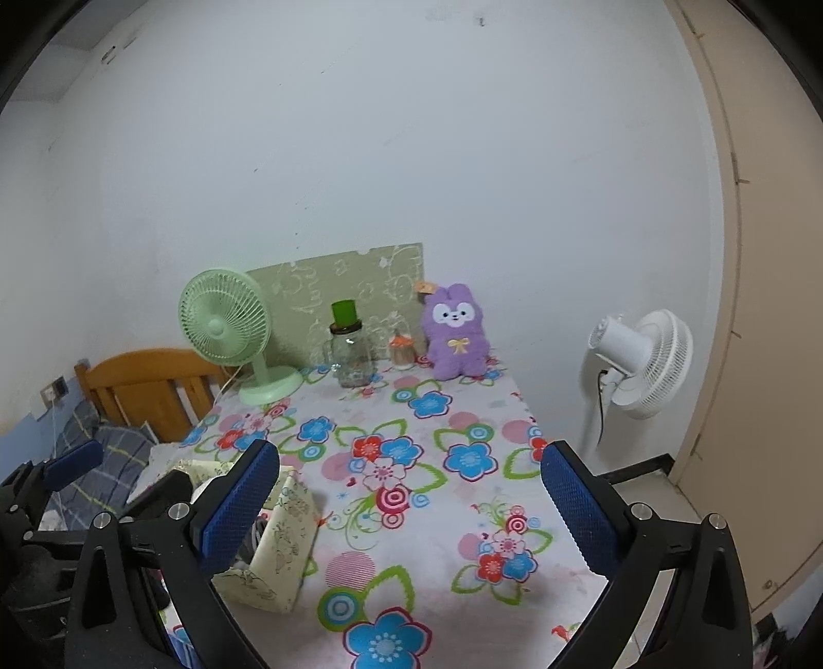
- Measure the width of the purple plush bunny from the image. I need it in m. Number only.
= 0.131
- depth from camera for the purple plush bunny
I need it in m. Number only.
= 0.675
